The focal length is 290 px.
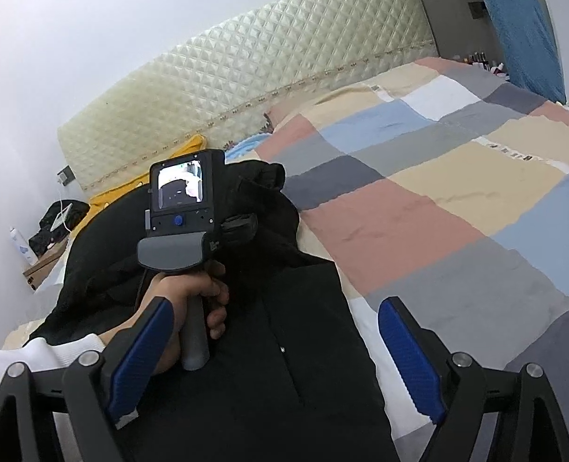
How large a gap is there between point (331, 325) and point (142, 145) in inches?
44.60

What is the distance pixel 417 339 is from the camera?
0.275ft

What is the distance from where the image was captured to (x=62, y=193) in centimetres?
126.7

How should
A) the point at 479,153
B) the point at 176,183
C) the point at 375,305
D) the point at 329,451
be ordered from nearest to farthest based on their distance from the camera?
the point at 329,451 → the point at 176,183 → the point at 375,305 → the point at 479,153

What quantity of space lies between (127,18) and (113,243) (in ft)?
3.651

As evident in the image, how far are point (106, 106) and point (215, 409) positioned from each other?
1.243 m

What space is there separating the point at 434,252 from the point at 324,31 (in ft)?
3.124

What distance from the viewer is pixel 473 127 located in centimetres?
51.3

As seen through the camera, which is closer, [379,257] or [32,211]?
[379,257]

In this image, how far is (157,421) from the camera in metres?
0.198

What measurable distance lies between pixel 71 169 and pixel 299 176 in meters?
1.168

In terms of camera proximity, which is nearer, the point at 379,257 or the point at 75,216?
the point at 379,257

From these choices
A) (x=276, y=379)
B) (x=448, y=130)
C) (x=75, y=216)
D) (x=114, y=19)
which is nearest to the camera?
(x=276, y=379)

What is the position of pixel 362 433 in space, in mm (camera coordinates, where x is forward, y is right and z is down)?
(156, 54, 138)

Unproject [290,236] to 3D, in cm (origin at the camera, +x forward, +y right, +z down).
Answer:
(42.1, 0.9, 0.8)

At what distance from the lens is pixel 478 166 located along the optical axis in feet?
1.344

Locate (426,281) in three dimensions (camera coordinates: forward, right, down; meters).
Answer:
(0.286, 0.156, 0.056)

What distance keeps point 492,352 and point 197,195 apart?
30.3 centimetres

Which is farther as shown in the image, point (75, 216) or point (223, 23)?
point (75, 216)

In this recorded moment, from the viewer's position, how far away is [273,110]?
0.975 meters

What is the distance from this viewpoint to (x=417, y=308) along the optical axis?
0.265m

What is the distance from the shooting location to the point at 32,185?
1.205 m

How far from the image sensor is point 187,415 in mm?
200
